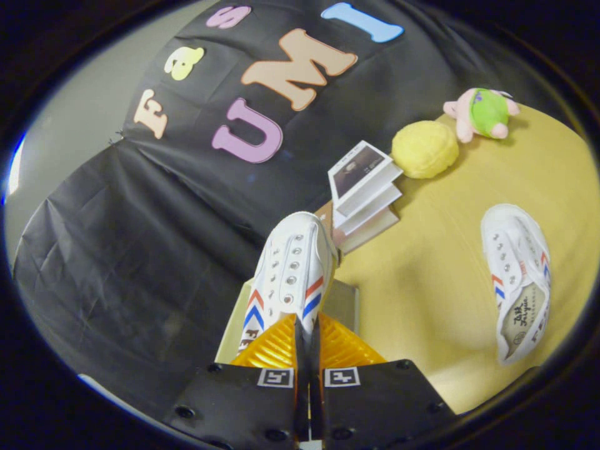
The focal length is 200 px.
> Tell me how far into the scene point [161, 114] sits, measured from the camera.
0.766m or so.
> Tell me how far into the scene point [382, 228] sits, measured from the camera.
0.426m or so.
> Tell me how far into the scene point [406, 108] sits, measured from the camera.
0.576m or so.
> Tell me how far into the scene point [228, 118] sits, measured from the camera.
0.774m or so.
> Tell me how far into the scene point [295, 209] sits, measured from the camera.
1.074m or so.
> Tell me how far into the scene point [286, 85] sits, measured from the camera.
0.627m or so.
